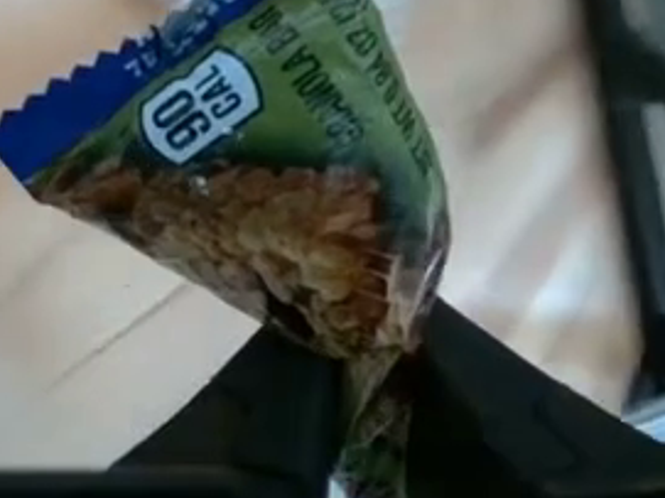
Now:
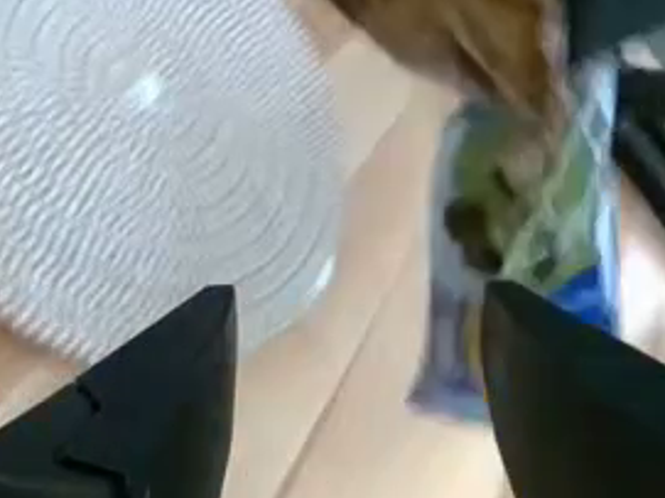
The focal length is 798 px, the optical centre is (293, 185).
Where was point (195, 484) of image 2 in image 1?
on the gripper
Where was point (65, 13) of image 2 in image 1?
out of view
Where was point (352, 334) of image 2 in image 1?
hidden
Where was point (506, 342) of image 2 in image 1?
on the gripper
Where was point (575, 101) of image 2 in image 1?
moved
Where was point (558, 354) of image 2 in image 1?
on the gripper
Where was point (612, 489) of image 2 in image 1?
on the gripper
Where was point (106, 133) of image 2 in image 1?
out of view
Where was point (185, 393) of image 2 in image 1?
on the gripper
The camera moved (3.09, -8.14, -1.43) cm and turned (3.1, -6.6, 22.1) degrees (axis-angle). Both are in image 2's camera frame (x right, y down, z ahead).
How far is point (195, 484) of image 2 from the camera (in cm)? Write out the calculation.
In image 1: it moves with the camera, so can't triangulate
Estimated depth ≈ 8.0 cm
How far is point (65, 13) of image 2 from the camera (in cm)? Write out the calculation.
In image 1: out of view, so can't triangulate
Estimated depth ≈ 28.0 cm
